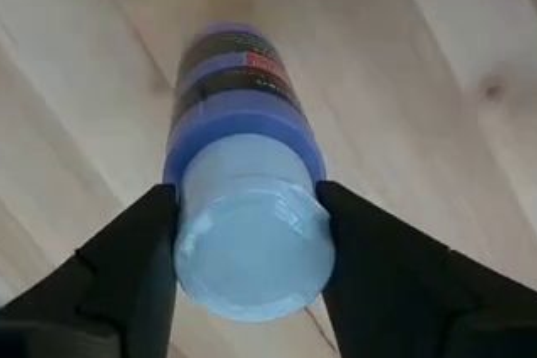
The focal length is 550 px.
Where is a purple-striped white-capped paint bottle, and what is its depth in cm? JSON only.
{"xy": [254, 250], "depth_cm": 9.3}
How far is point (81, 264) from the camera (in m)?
0.07
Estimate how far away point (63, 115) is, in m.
0.21
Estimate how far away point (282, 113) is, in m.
0.11
